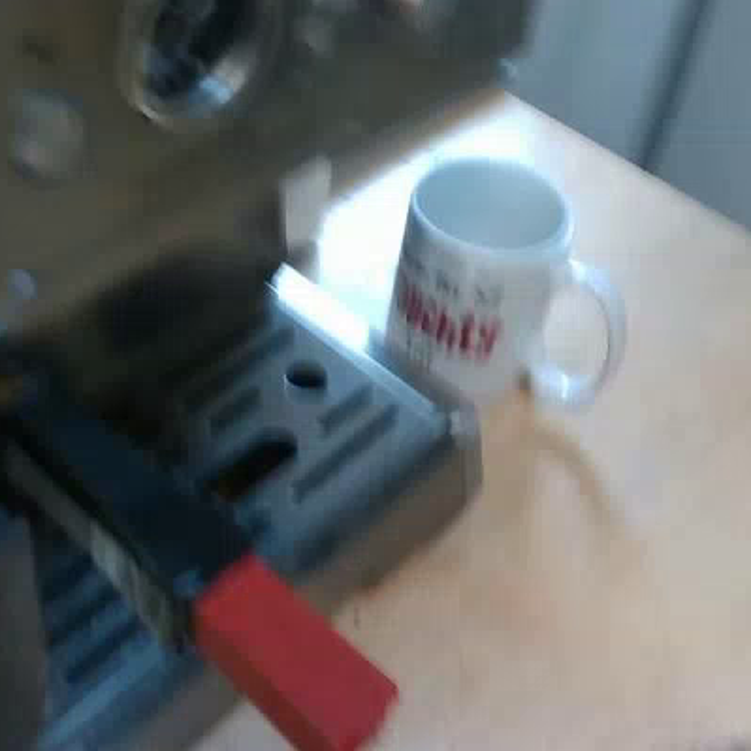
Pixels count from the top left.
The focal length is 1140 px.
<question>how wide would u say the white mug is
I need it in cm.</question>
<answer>11 centimetres</answer>
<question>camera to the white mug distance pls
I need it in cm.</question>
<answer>52 centimetres</answer>
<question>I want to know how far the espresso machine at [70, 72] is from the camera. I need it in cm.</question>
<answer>24 centimetres</answer>
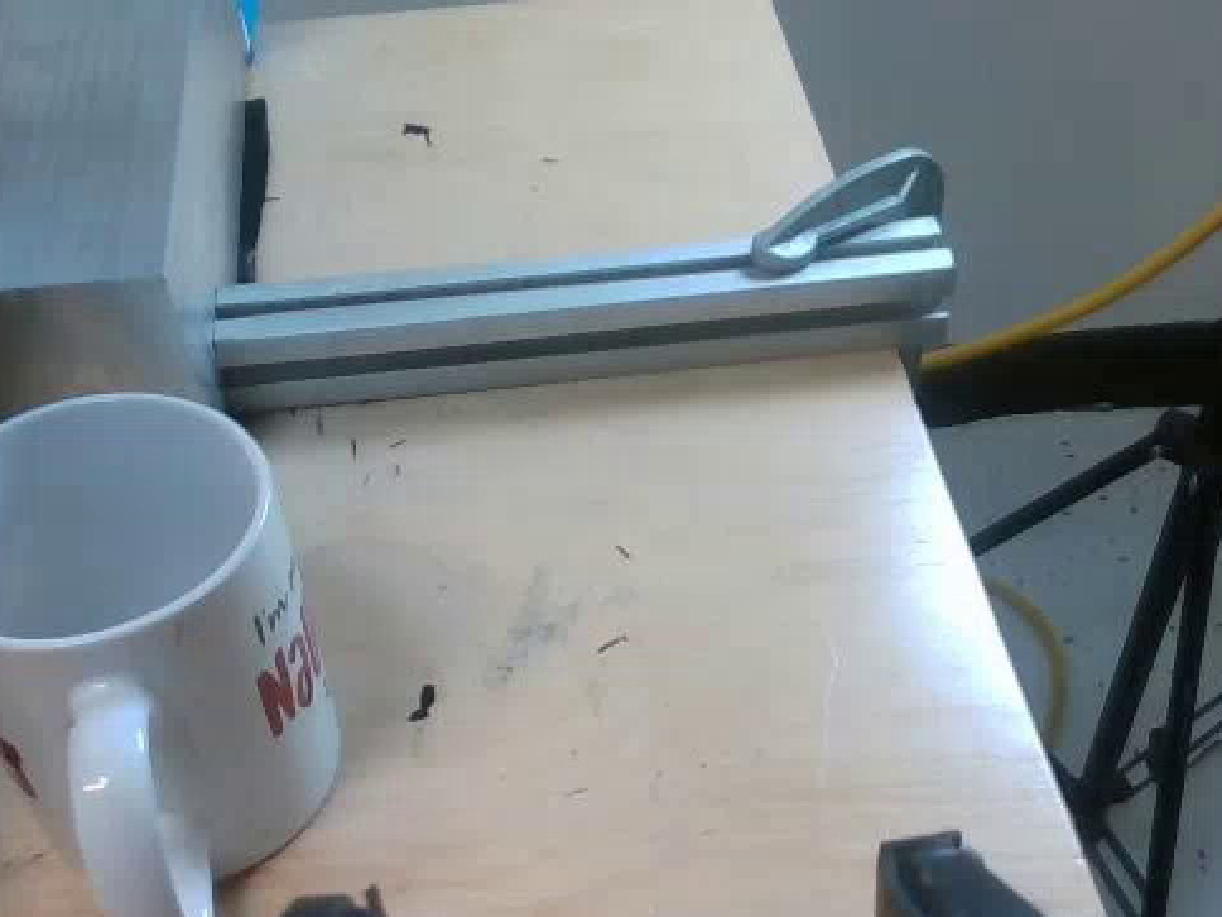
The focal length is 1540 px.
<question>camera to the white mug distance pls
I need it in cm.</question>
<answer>40 centimetres</answer>
